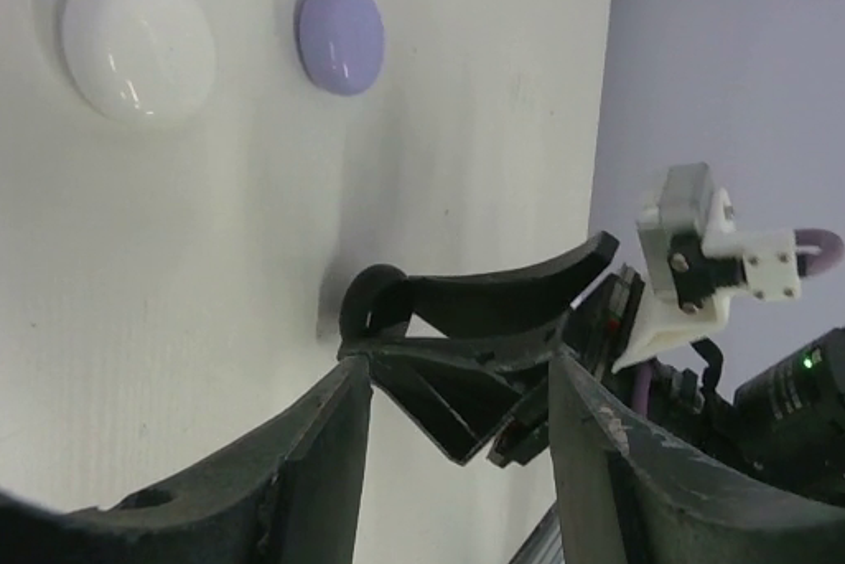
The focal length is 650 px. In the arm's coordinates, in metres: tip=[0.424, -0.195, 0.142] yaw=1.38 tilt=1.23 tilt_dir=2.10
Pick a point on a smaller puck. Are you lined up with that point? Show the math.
Smaller puck: pixel (343, 35)
Spot straight below the gripper: (82, 307)
Offset right in the picture ≈ 0.117 m
Offset up in the picture ≈ 0.097 m
Picture right, in the arm's axes = (cos(yaw), sin(yaw)) = (cos(1.38), sin(1.38)) = (0.190, 0.982)
Picture up, in the arm's axes = (-sin(yaw), cos(yaw)) = (-0.982, 0.190)
Move = offset right × picture right + offset up × picture up = 0.117 × (0.190, 0.982) + 0.097 × (-0.982, 0.190) = (-0.073, 0.133) m
Goal = tip + move = (0.424, -0.195) + (-0.073, 0.133) = (0.351, -0.062) m
Length of the move = √((-0.073)² + 0.133²) = 0.152 m
Lined up (within 0.02 m)? 0.152 ≥ 0.02, so no
